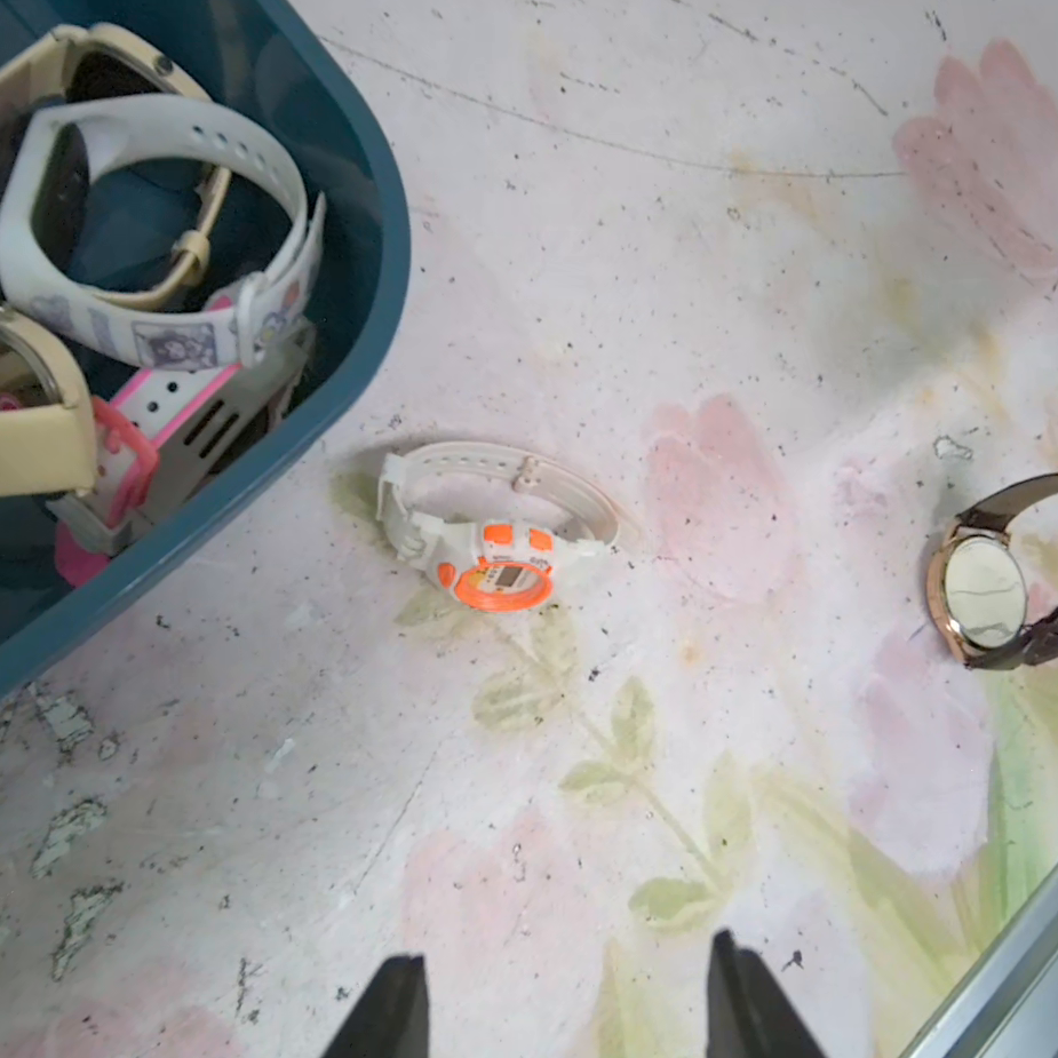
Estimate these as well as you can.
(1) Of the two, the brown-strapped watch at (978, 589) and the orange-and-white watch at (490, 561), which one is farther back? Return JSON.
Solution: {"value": "brown-strapped watch"}
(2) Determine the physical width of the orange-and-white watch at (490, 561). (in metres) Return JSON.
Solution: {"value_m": 0.060}
